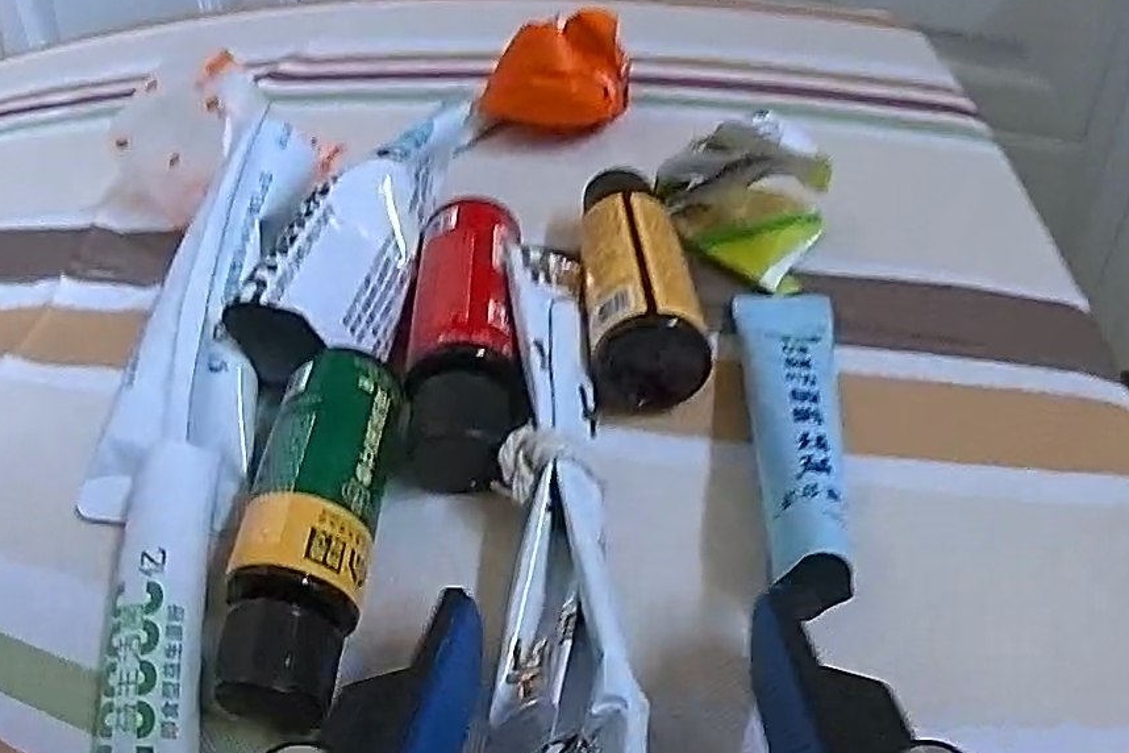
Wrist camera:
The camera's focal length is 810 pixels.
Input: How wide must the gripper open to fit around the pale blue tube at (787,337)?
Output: That'd be about 0.016 meters.
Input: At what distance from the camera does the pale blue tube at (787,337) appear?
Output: Roughly 0.170 meters.
